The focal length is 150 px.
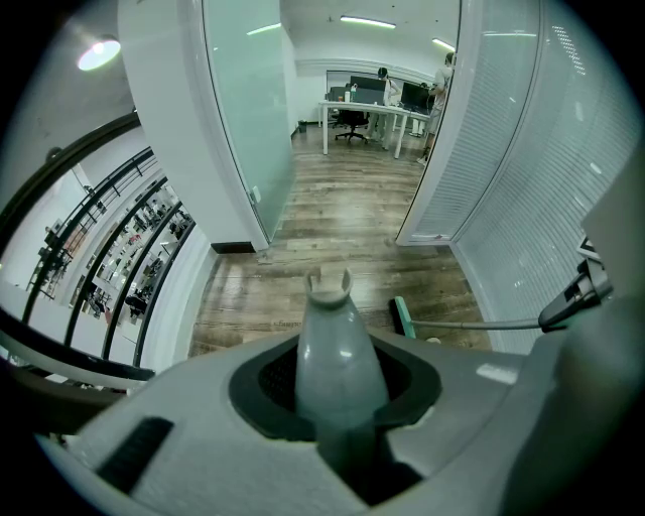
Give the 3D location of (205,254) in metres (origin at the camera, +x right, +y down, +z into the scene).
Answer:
(-0.794, -0.012, 0.835)

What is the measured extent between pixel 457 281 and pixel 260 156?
142.6 cm

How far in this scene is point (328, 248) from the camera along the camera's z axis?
97.1cm

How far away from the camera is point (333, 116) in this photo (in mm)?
3479

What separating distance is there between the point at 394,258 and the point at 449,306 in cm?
44.5

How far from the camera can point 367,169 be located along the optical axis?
1750mm

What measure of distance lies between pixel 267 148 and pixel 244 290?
875 mm

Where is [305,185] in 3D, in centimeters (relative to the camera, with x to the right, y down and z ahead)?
(-21.8, -72.2, 146.7)

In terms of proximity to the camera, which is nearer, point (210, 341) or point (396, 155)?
point (210, 341)

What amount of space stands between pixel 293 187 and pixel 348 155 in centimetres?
125.4

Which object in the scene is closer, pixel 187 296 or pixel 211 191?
pixel 211 191

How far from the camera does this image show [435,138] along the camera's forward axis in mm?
476

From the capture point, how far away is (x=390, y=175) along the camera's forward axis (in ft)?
5.455

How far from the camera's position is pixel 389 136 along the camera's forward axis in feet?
7.835

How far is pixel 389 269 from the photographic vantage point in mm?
872

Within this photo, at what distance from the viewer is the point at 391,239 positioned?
1.020m

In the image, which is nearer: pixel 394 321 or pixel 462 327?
pixel 462 327
